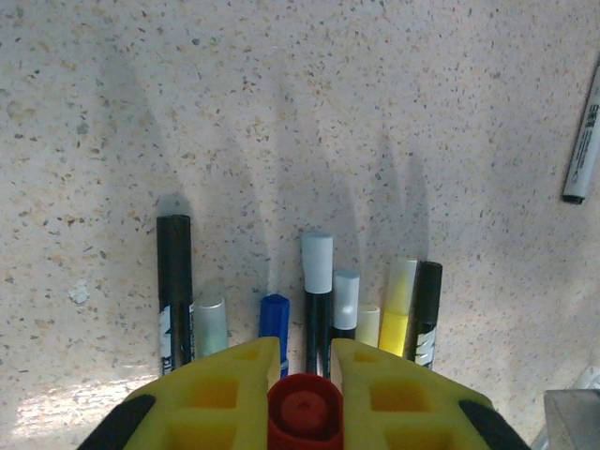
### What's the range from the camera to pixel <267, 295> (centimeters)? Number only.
19.9

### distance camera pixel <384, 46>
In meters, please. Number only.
0.208

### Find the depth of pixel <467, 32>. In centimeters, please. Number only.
23.4

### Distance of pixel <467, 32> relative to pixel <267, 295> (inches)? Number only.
8.2

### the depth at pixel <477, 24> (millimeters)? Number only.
237

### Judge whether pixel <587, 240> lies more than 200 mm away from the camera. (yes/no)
Yes.

